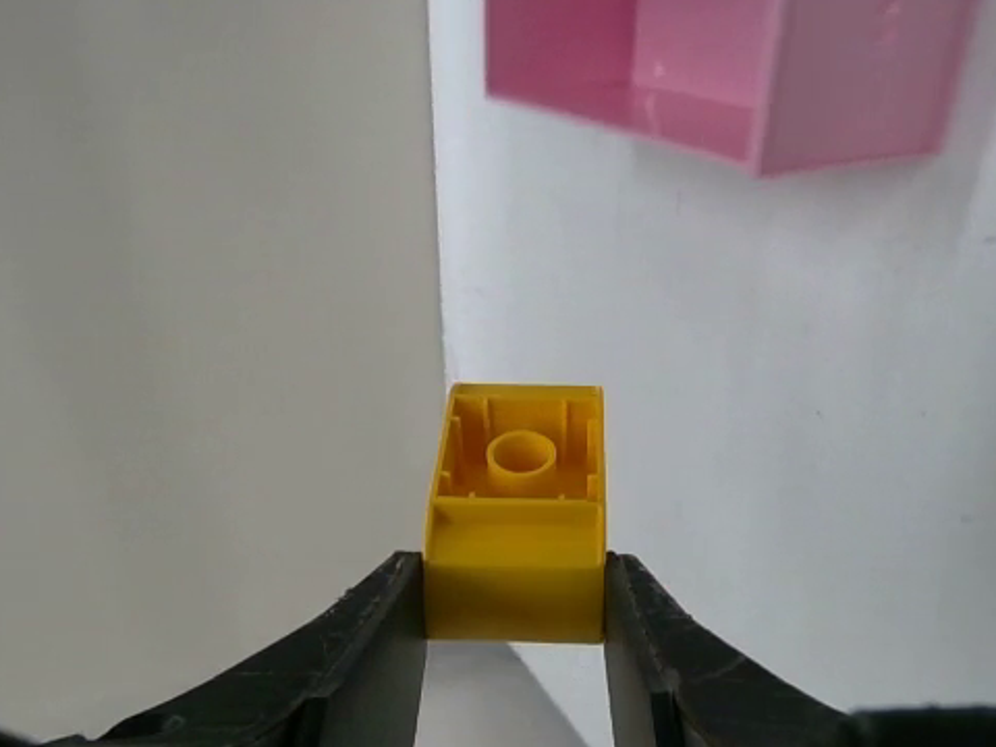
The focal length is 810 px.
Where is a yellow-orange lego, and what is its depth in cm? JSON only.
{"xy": [517, 509], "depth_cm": 14.0}
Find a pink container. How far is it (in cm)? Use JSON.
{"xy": [775, 73], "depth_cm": 20.1}
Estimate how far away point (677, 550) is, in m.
0.433
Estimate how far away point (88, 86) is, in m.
0.455
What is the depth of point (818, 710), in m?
0.078
